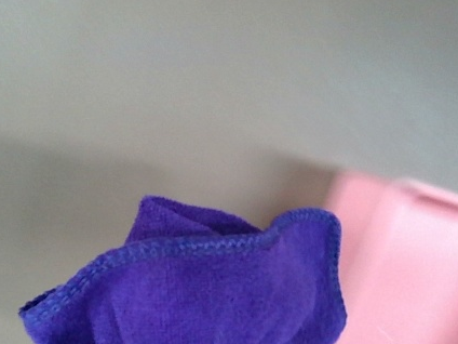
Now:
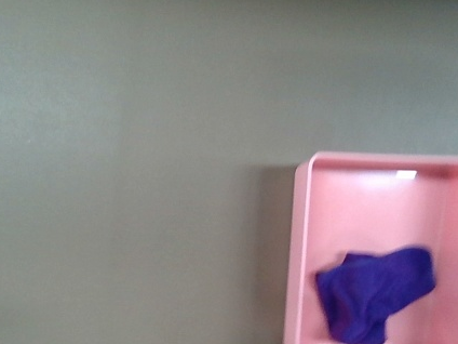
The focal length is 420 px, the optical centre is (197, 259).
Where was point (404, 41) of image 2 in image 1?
out of view
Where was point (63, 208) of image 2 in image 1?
out of view
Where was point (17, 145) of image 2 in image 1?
out of view
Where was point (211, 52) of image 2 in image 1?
out of view
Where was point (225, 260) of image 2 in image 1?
hidden
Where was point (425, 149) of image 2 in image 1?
out of view
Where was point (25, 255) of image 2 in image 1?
out of view
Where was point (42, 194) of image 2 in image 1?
out of view
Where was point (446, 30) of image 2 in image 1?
out of view
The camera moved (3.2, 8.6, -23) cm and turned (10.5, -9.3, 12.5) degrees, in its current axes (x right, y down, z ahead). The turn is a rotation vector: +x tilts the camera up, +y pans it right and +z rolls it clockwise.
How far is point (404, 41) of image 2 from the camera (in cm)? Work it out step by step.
Same point in image 1: out of view, so can't triangulate
Estimated depth ≈ 55.6 cm
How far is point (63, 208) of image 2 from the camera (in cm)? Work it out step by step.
Same point in image 1: out of view, so can't triangulate
Estimated depth ≈ 58.9 cm
